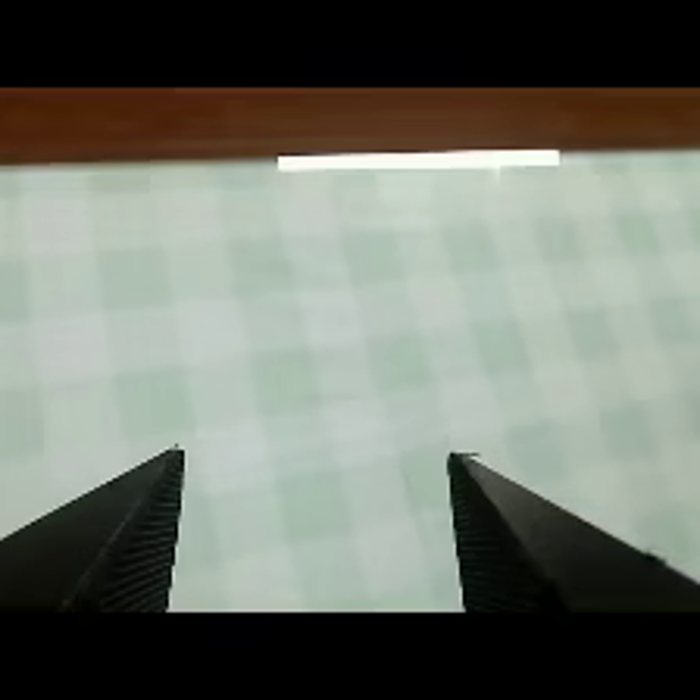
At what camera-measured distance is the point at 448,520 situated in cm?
44.4

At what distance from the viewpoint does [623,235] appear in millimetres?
579

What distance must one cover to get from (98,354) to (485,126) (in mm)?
345

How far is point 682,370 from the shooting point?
54.7 cm

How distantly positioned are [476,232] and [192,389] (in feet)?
0.781

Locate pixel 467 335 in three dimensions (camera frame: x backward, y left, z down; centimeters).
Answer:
(-49.6, -9.3, -1.7)

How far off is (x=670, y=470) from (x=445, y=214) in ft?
0.767

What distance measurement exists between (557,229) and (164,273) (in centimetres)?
29.6

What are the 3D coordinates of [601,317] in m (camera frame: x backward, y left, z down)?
(-0.540, -0.198, -0.032)

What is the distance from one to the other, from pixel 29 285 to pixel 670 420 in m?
0.428

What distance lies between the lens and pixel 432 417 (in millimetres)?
466

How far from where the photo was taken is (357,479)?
0.436 metres

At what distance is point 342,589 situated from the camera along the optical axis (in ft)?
1.348

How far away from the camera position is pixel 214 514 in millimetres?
402

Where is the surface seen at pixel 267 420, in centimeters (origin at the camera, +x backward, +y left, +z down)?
(-43.1, 3.4, 3.3)

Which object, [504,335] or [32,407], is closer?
[32,407]

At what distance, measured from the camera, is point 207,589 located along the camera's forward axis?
1.276 feet

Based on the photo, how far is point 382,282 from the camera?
49.1cm

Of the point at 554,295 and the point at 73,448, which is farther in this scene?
the point at 554,295

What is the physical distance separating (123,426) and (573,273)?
13.31 inches
